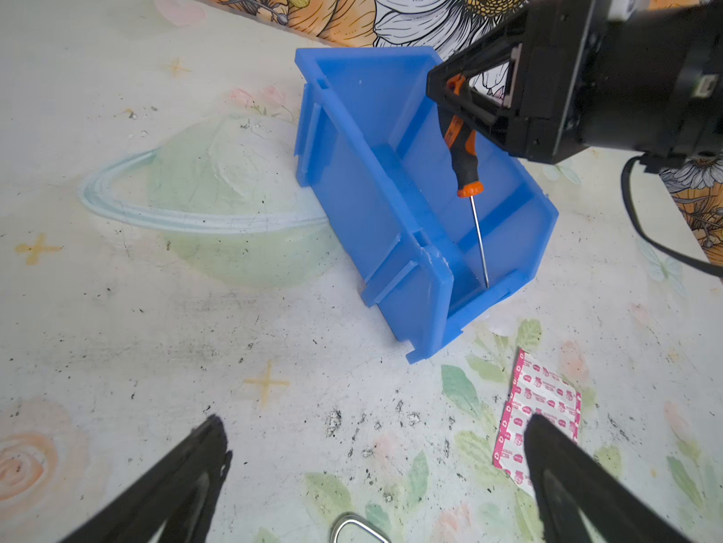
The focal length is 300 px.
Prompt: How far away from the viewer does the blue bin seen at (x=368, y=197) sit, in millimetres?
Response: 233 millimetres

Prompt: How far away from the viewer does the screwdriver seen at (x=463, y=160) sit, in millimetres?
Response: 215 millimetres

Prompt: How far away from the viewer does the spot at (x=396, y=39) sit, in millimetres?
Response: 467 millimetres

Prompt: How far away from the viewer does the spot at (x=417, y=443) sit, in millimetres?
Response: 255 millimetres

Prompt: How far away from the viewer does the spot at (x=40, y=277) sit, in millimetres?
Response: 225 millimetres

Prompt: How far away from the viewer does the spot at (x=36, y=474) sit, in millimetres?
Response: 188 millimetres

